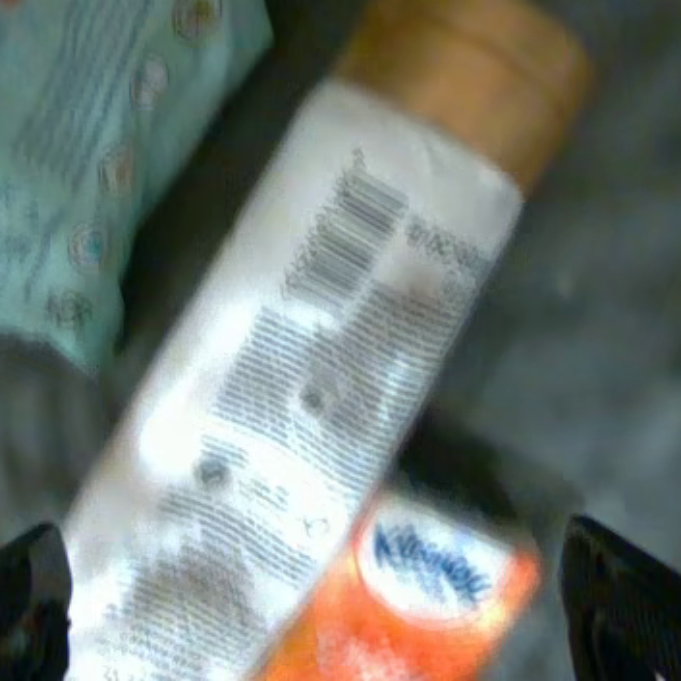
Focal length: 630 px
Prompt: Distance the end effector must still advance to draw level with the pale green packet located at (49, 91)? No need to be exact.
Response: Close to 72 mm.

Prompt: how far left-right is the barcode located at (352, 234) relative to the hand
No need to be exact.
Response: 7 mm to the right or so.

Prompt: The pale green packet located at (49, 91) sits on which side of the fingers, left or right?
Response: Easy: left.

Prompt: Along the tool's pointing axis, how far past the tip is the barcode located at (352, 234)? No need to be exact.
Response: Roughly 41 mm.

